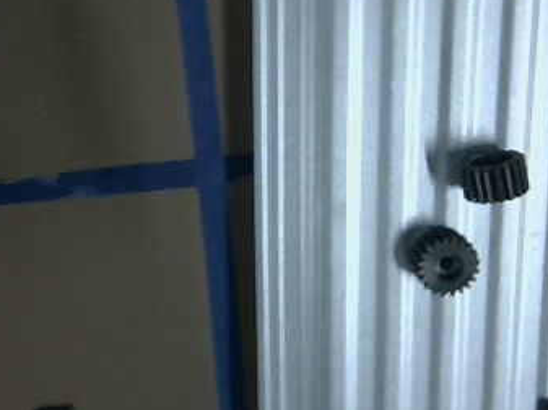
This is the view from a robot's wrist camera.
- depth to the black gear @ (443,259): 0.270 m
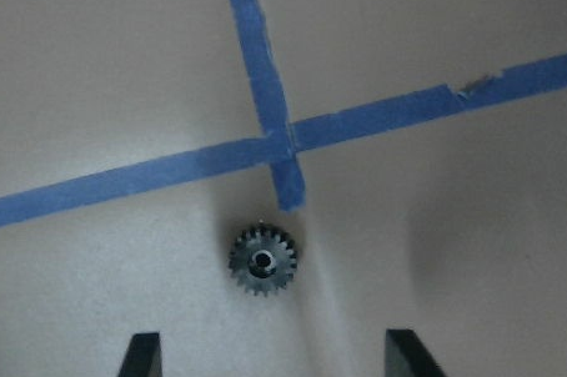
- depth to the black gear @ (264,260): 0.191 m
